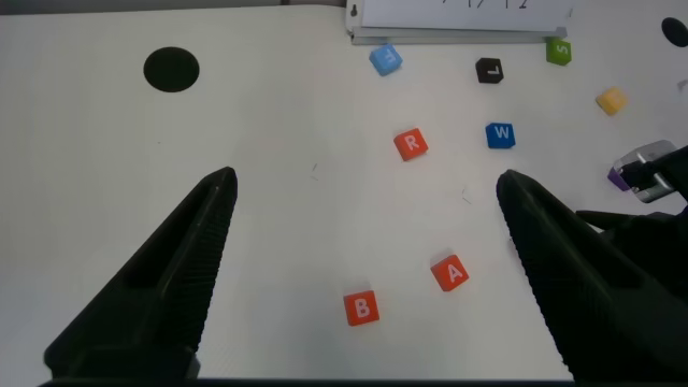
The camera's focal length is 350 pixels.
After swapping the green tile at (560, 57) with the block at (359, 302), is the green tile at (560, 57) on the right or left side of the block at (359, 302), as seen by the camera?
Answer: left
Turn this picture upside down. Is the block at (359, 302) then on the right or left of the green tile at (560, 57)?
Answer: right
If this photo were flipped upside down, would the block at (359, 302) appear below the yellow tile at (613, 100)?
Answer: no
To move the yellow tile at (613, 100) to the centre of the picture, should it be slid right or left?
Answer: left
